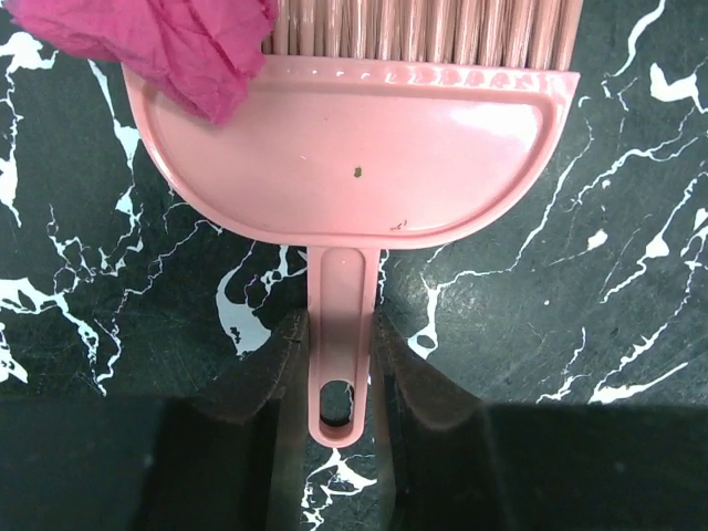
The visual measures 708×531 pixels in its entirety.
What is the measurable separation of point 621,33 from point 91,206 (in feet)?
0.540

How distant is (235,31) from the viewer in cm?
10.3

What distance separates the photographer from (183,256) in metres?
0.142

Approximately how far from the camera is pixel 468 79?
0.113m

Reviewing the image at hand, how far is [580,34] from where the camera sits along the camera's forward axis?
119 mm

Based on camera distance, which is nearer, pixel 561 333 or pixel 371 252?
pixel 371 252

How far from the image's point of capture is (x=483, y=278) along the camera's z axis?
0.146 m

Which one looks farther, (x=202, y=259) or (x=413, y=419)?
(x=202, y=259)

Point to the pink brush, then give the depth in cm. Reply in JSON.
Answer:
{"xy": [360, 145], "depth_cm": 12.1}

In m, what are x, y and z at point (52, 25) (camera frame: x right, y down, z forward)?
(-0.062, -0.051, 0.090)

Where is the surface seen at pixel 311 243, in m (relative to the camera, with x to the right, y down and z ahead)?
(-0.010, -0.008, 0.130)

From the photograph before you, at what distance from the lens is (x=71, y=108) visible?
0.411ft

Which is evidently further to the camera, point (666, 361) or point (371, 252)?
point (666, 361)

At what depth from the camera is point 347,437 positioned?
0.160 meters

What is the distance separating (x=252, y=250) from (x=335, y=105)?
2.09 inches

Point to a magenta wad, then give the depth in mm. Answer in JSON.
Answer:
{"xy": [167, 38], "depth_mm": 98}

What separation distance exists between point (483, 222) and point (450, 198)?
12 mm

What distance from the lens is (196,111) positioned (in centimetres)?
11.2

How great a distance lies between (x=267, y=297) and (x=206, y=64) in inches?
2.90
